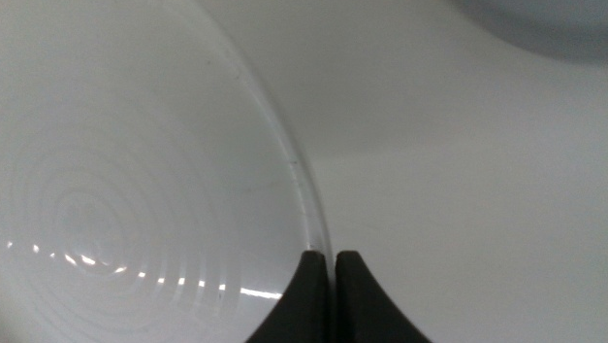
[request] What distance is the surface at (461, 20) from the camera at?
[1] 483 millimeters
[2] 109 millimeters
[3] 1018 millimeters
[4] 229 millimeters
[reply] 4
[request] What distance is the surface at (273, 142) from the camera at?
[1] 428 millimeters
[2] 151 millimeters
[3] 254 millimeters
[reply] 3
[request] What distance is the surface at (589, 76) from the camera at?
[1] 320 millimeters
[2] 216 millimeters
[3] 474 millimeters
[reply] 2
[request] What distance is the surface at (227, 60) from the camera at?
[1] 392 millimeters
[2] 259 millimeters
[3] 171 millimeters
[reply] 2
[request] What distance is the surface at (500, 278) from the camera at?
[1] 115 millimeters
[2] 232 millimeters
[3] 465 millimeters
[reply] 2
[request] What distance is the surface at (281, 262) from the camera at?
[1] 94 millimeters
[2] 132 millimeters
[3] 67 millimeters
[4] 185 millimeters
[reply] 2
